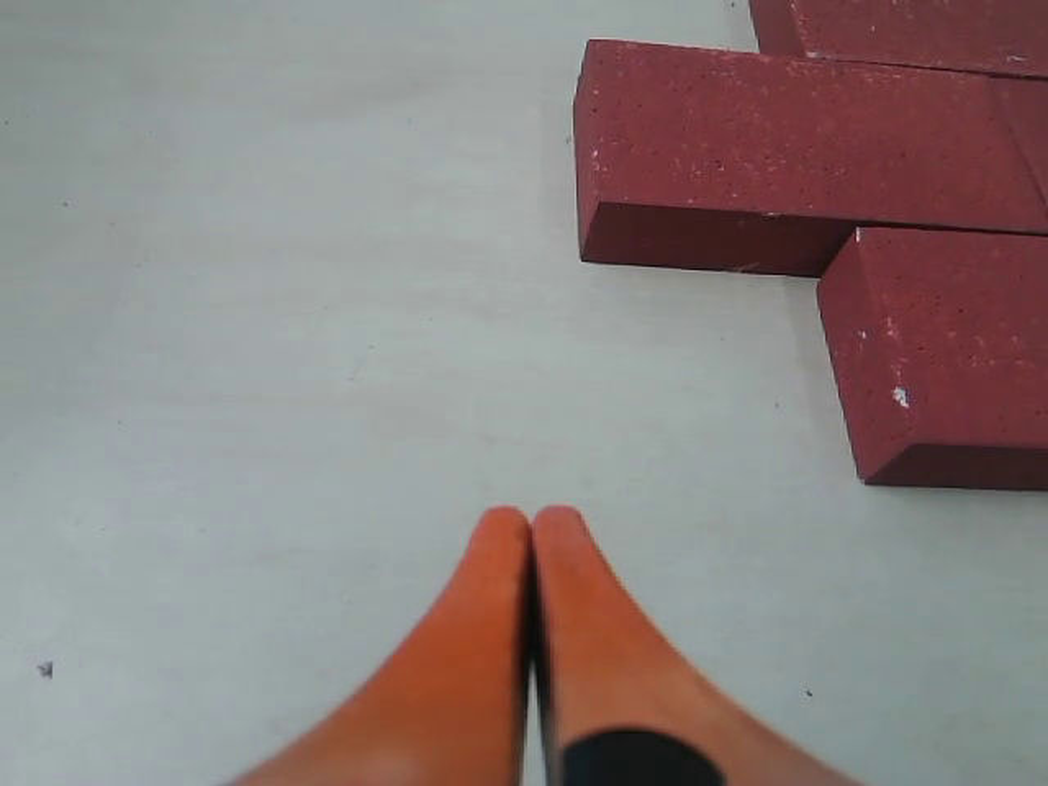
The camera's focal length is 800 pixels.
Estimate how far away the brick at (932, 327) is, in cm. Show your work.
Physical size: about 12.5 cm
Endpoints: (932, 231), (932, 485)
Size in pixels = 485 - 231 = 254 px
Depth = focal length * physical size / size in pixels = 800 * 12.5 / 254 = 39.4 cm
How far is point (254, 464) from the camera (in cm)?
35.5
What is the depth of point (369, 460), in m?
0.362
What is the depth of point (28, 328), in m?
0.376
